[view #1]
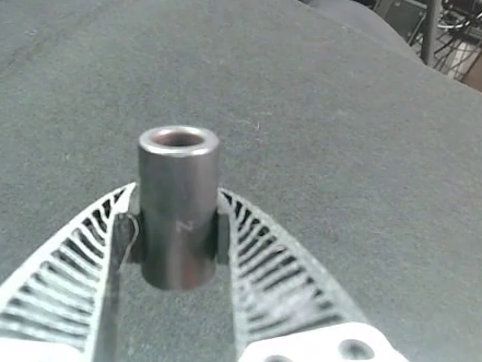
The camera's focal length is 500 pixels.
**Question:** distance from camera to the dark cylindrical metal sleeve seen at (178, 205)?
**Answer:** 11 centimetres

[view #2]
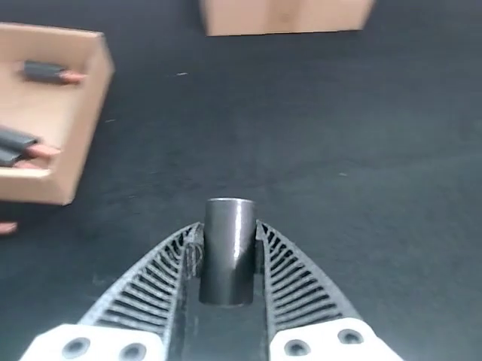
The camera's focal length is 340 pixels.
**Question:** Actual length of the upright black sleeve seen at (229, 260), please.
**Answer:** 4 centimetres

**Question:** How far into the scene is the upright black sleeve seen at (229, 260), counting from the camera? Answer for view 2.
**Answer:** 12 centimetres

